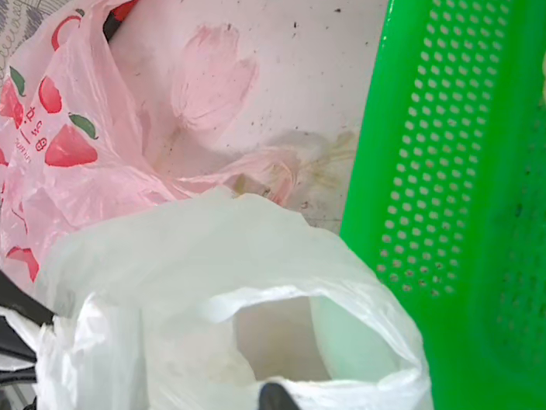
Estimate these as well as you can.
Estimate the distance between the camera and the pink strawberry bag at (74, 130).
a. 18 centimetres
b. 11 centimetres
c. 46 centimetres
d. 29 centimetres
c. 46 centimetres

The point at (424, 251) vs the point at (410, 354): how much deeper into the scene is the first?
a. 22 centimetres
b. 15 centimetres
b. 15 centimetres

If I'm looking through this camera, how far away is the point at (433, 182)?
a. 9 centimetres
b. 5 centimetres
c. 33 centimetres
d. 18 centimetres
c. 33 centimetres

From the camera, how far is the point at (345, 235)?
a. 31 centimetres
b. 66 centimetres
a. 31 centimetres

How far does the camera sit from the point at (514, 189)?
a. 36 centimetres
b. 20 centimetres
a. 36 centimetres

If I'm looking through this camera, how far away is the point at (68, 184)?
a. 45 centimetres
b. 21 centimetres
a. 45 centimetres

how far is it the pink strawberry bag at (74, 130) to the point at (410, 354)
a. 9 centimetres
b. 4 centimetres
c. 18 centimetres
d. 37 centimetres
d. 37 centimetres

